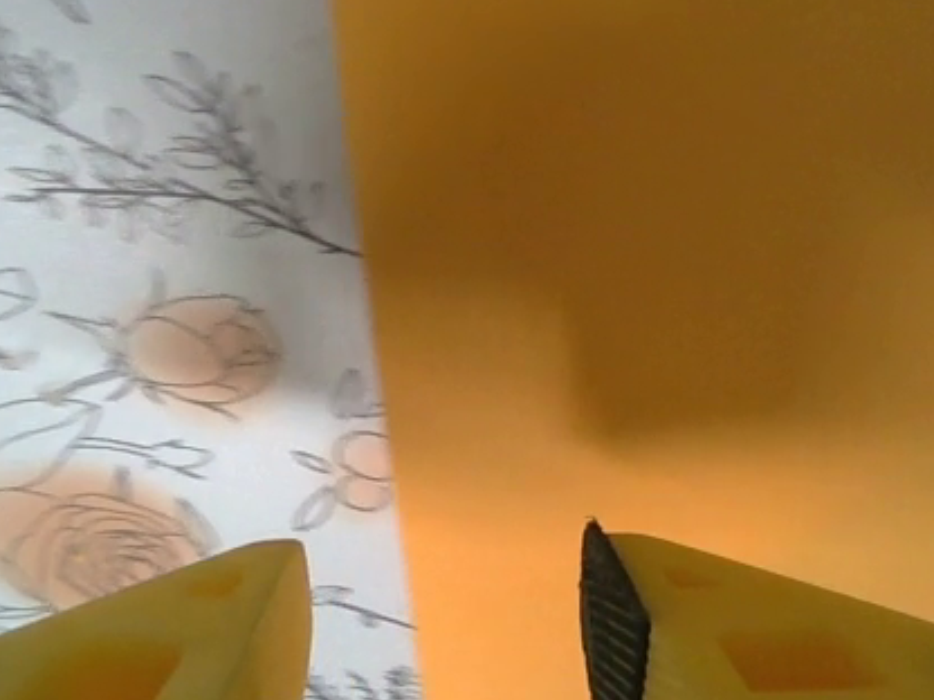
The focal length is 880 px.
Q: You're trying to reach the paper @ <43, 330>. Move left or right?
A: left
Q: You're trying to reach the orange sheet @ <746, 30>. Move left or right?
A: right
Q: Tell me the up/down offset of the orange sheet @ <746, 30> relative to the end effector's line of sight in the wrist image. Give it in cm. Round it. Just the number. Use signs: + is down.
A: -5
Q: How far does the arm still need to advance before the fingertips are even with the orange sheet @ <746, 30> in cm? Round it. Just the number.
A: 2
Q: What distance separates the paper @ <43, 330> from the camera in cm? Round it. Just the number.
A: 11
